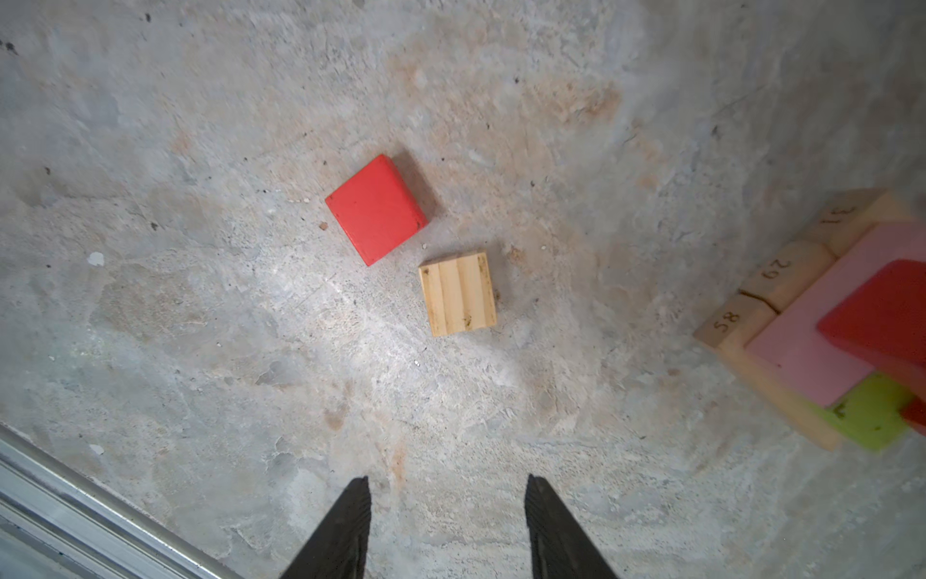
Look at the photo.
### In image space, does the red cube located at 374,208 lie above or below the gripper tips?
above

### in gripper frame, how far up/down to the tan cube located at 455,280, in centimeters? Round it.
up by 4 centimeters

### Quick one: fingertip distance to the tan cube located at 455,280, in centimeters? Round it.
8 centimeters

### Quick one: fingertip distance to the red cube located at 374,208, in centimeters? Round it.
10 centimeters

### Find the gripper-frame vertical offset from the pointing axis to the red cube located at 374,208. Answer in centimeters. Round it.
up by 6 centimeters

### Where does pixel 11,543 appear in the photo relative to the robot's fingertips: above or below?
below

